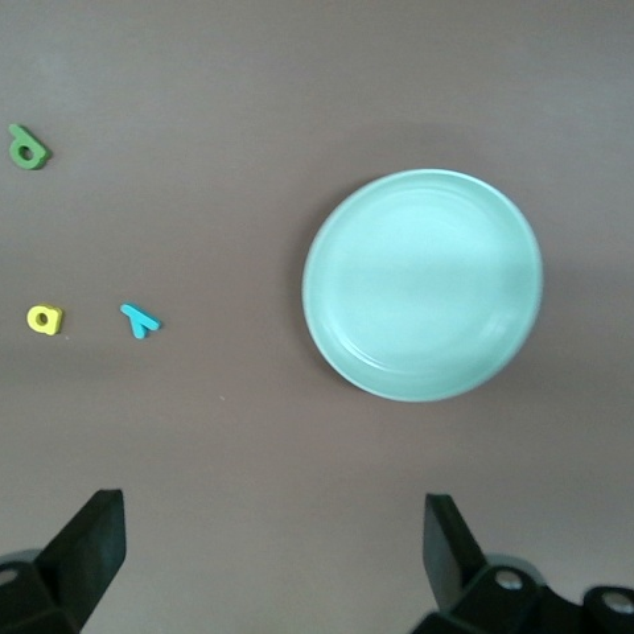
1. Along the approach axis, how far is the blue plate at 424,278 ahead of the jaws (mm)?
Something like 286mm.
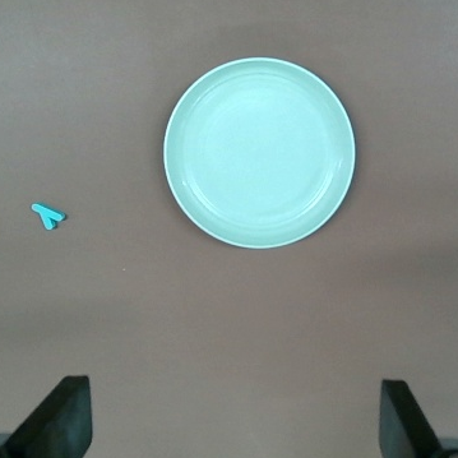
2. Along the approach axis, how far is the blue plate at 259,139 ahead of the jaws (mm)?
Something like 377mm.
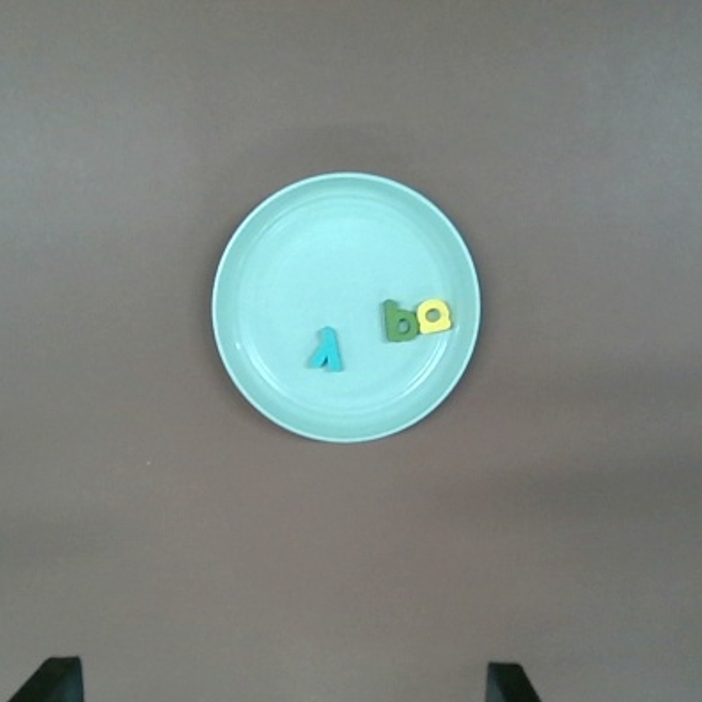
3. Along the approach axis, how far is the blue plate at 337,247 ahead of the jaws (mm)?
Something like 370mm.
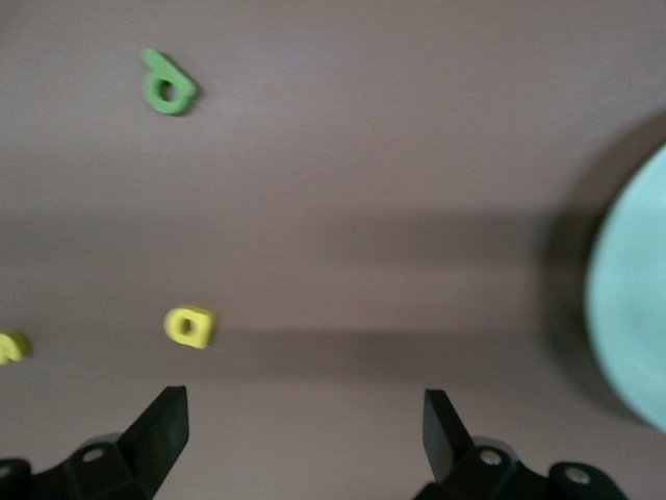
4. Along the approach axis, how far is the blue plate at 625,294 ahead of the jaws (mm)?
Something like 58mm.
